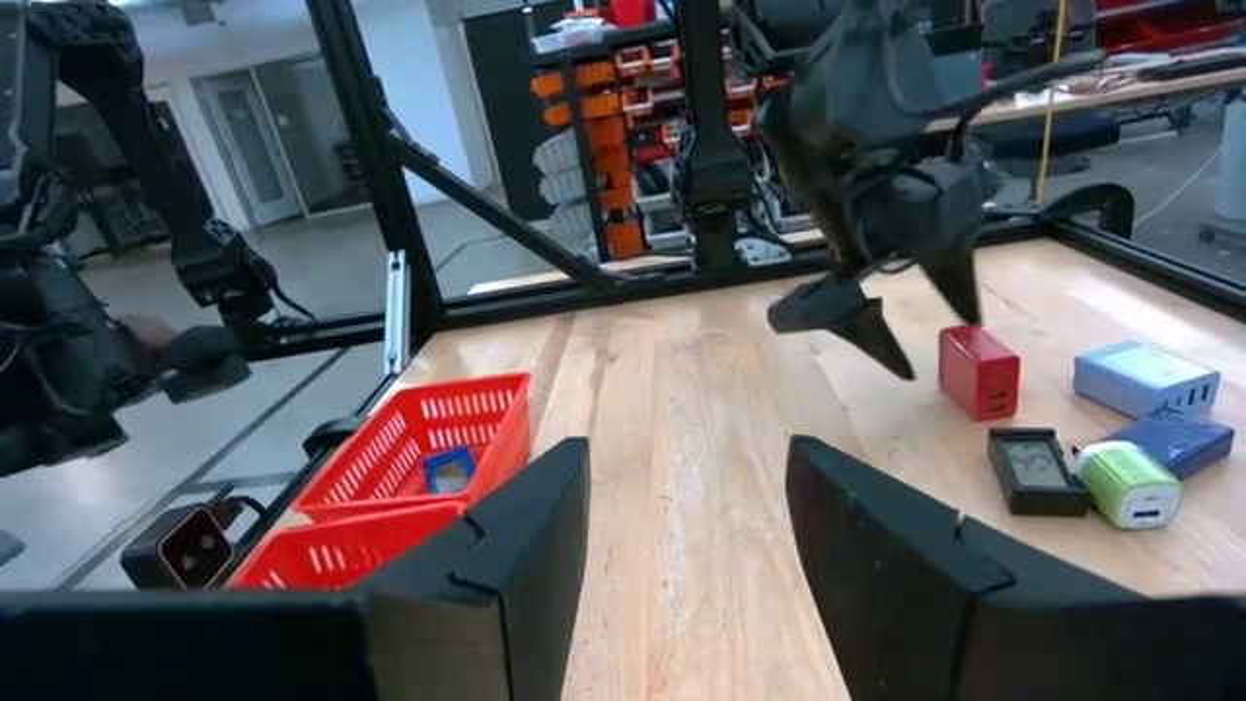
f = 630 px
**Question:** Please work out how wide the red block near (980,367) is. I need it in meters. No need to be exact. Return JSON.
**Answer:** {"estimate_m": 0.05}

